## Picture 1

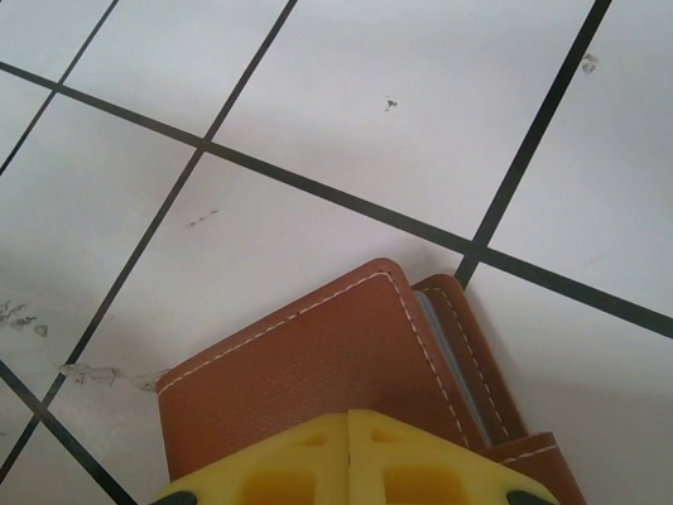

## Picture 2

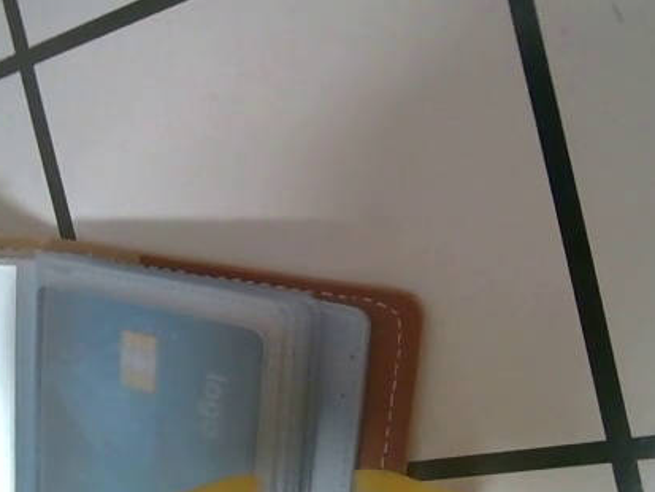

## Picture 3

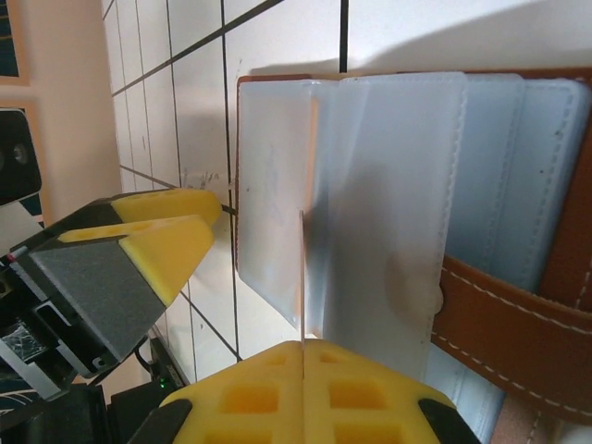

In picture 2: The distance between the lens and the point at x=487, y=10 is 11 centimetres.
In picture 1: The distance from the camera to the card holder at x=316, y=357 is 11 centimetres.
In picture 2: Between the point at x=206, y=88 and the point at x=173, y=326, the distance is 5 centimetres.
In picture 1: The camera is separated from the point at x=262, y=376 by 11 centimetres.
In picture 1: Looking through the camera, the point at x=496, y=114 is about 13 centimetres away.
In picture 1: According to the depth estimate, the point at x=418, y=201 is 13 centimetres from the camera.
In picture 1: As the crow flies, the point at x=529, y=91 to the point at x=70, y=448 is 16 centimetres.
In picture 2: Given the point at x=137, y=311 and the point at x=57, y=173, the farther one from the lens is the point at x=57, y=173.
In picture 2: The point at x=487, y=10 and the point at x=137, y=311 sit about 8 centimetres from each other.
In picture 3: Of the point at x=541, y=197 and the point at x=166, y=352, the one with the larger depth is the point at x=166, y=352.
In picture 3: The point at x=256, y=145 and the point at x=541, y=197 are 11 centimetres apart.
